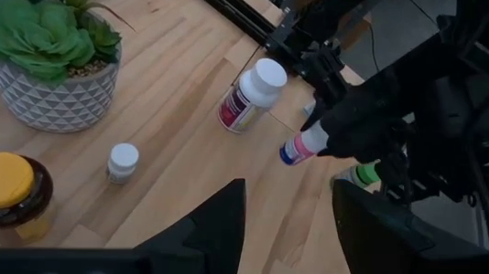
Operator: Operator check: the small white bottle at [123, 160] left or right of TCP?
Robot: left
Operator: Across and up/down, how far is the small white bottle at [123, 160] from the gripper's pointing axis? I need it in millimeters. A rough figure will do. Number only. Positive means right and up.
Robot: -193, -92
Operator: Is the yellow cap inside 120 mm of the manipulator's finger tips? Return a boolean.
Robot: false
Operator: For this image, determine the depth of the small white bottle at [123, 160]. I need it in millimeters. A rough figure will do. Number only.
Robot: 375
